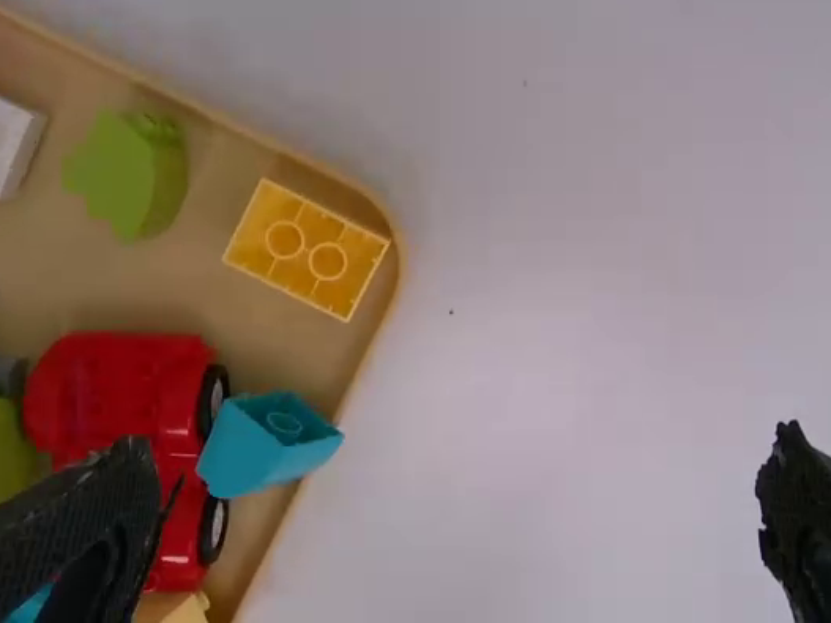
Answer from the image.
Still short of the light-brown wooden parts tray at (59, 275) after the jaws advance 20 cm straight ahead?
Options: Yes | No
No
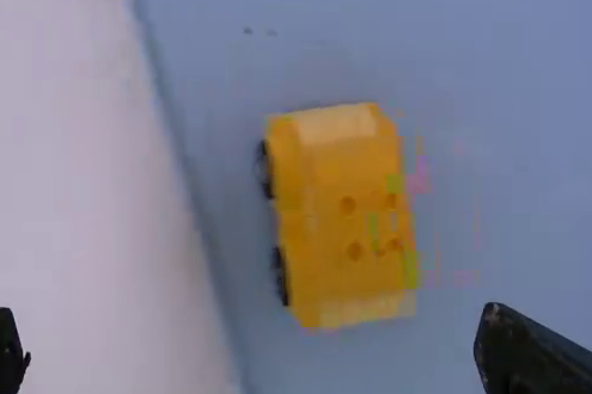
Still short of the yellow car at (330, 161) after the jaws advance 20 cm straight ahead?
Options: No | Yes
No
